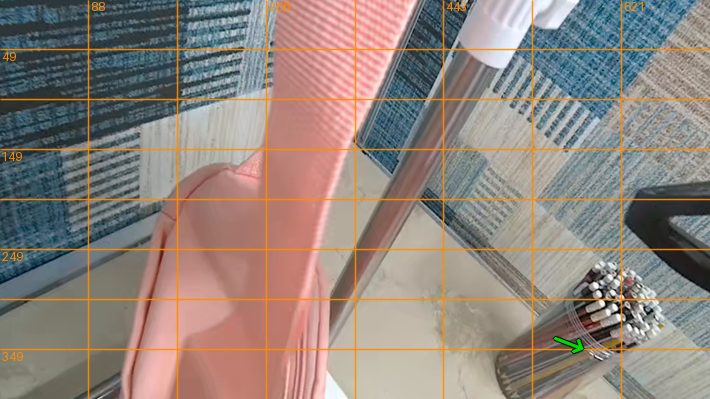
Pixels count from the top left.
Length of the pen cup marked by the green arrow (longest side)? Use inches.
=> about 8.2 inches
